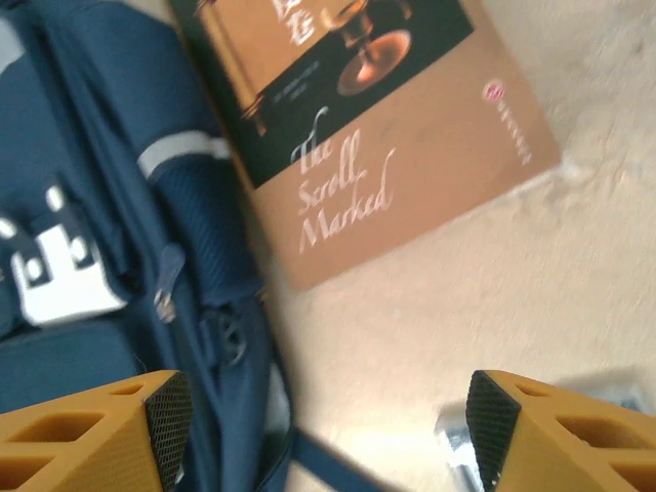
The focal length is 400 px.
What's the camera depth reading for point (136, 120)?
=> The depth is 0.196 m.
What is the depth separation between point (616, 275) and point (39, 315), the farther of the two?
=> Roughly 0.115 m.
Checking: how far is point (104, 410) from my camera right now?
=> The depth is 0.071 m.
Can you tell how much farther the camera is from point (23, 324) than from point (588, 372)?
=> 0.123 m behind.
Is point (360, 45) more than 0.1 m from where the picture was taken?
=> Yes
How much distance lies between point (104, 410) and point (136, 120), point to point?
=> Estimated: 0.163 m.
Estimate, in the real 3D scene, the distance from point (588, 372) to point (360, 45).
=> Looks like 0.176 m.
